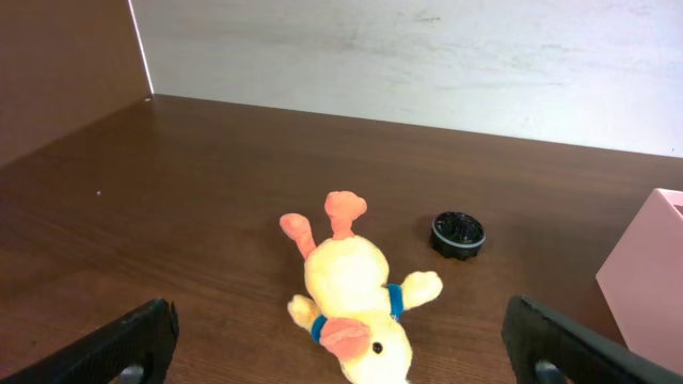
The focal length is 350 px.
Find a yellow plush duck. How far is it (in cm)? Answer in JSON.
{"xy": [349, 318], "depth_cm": 22.7}
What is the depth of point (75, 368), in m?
0.061
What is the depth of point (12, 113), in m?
0.474
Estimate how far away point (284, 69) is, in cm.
61.7
